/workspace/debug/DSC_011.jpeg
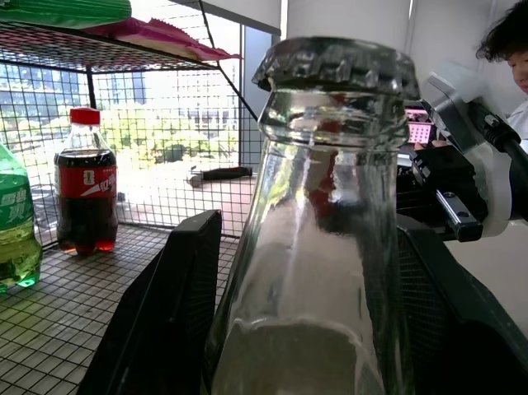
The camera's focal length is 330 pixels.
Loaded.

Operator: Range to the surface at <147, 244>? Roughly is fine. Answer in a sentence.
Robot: The image puts the surface at <147, 244> at a depth of 16 in.
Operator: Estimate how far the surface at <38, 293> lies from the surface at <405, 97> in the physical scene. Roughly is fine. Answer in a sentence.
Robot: The estimated distance from the surface at <38, 293> to the surface at <405, 97> is 14 in.
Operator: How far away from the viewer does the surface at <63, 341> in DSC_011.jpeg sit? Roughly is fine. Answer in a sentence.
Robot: The distance between the camera and the surface at <63, 341> in DSC_011.jpeg comes out to 9 in.
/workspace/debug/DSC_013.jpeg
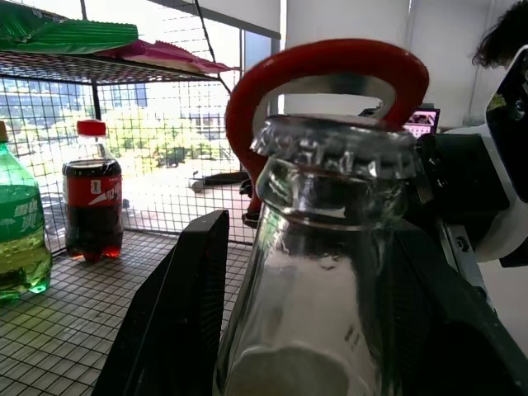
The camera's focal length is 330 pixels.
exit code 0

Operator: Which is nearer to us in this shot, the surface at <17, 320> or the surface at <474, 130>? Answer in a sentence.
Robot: Out of the surface at <17, 320> and the surface at <474, 130>, closest to the camera is the surface at <474, 130>.
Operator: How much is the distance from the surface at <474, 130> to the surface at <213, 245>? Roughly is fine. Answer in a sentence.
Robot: As the crow flies, the surface at <474, 130> to the surface at <213, 245> is 6 in.
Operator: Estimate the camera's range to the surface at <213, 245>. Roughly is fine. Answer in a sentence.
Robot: The image puts the surface at <213, 245> at a depth of 3 in.
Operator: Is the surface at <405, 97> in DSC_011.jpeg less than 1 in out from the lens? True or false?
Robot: false
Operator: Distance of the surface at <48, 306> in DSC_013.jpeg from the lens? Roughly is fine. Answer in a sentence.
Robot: The range from the camera to the surface at <48, 306> in DSC_013.jpeg is 11 in.
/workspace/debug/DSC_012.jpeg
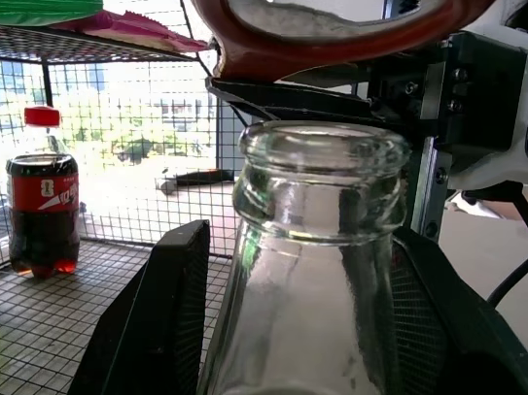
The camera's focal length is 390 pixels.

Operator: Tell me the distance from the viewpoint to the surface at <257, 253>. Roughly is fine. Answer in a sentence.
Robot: Measured from the camera, the surface at <257, 253> is 3 in away.
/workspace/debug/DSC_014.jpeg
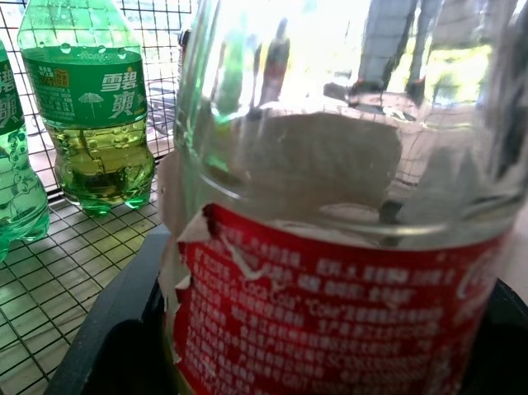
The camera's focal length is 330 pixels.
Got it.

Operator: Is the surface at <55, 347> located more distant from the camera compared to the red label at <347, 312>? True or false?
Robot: true
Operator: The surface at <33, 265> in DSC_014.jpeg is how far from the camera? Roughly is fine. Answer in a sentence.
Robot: The surface at <33, 265> in DSC_014.jpeg has a depth from the camera of 7 in.
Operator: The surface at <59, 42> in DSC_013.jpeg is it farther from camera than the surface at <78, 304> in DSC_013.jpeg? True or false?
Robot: false
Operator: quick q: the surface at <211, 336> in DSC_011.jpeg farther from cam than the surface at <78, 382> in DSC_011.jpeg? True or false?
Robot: false
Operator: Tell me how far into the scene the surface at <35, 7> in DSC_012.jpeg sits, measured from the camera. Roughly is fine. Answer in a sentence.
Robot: The surface at <35, 7> in DSC_012.jpeg is at a depth of 6 in.
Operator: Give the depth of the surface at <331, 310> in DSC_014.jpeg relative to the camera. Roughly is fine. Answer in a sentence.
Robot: The depth of the surface at <331, 310> in DSC_014.jpeg is 2 in.
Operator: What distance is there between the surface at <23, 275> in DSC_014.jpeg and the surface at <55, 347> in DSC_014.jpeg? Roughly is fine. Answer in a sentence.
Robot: The 3D distance between the surface at <23, 275> in DSC_014.jpeg and the surface at <55, 347> in DSC_014.jpeg comes to 2 in.
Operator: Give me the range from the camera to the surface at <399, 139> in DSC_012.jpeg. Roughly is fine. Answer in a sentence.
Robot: In camera coordinates, the surface at <399, 139> in DSC_012.jpeg has a depth of 3 in.
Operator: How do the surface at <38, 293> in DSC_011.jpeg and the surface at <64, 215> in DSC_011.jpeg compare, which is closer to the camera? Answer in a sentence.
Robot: For the surface at <38, 293> in DSC_011.jpeg versus the surface at <64, 215> in DSC_011.jpeg, closer to the camera is the surface at <38, 293> in DSC_011.jpeg.
